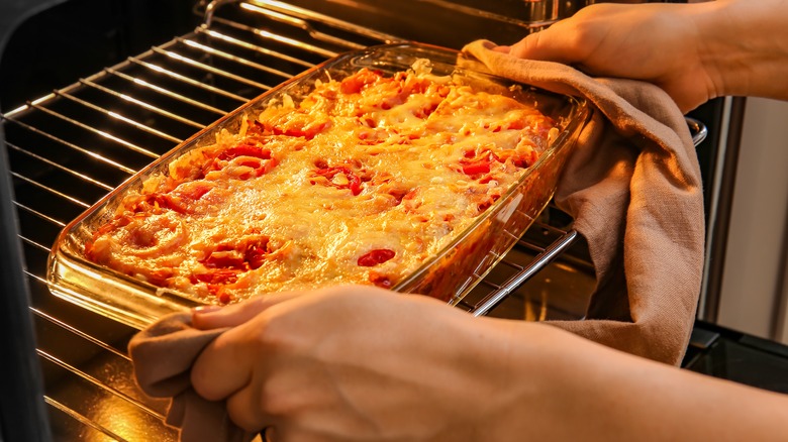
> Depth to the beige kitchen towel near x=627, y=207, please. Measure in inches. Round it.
approximately 39 inches
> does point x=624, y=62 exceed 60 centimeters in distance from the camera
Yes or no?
yes
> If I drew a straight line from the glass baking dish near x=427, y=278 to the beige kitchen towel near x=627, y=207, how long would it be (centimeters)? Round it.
approximately 17 centimeters
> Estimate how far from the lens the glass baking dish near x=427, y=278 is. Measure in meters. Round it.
approximately 0.88 meters
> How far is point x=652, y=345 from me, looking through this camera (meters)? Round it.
approximately 0.90 meters
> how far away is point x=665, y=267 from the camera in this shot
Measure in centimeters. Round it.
approximately 93 centimeters
